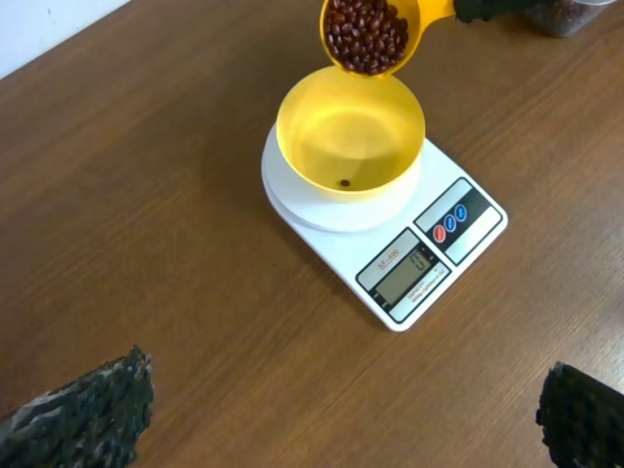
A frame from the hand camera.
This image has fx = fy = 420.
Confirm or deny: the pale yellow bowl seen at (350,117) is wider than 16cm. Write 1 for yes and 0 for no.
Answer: 0
